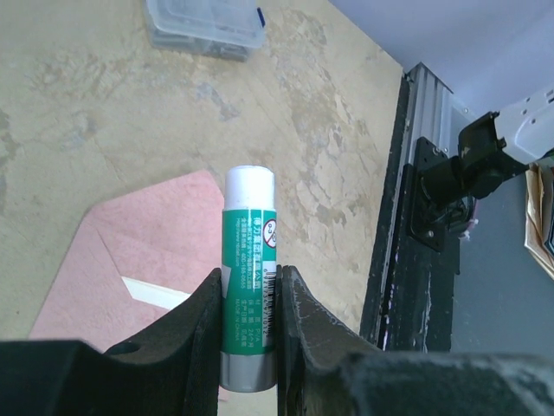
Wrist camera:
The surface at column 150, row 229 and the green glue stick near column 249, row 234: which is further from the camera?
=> It's the surface at column 150, row 229.
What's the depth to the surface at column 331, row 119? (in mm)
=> I'd say 539 millimeters.
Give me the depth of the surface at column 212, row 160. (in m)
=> 0.403 meters from the camera.
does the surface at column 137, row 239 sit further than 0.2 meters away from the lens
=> yes
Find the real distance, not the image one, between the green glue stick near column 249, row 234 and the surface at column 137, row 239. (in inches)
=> Straight line: 9.4 inches.
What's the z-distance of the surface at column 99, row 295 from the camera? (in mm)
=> It's about 297 millimeters away.
